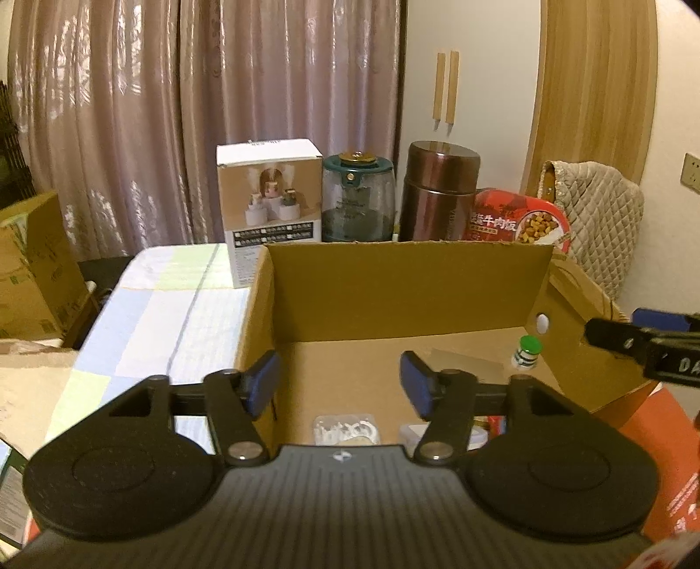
**I'm wondering how far the point at (145, 134) is from the point at (220, 412). In mm, please. Roughly is fine.**
1387

**Depth check: is the point at (215, 25) in front of the point at (443, 389) from the camera's point of view?**
Nope

**When you look at this picture and think about how far things are from the camera, which would you say is nearer, the point at (565, 95) or the point at (220, 412)?**
point at (220, 412)

**Need depth of the point at (145, 134) from the camera. In mm, please. Roughly is fine.**
1051

**Which object lies further away from the lens, the point at (596, 257) or the point at (253, 374)?**
point at (596, 257)

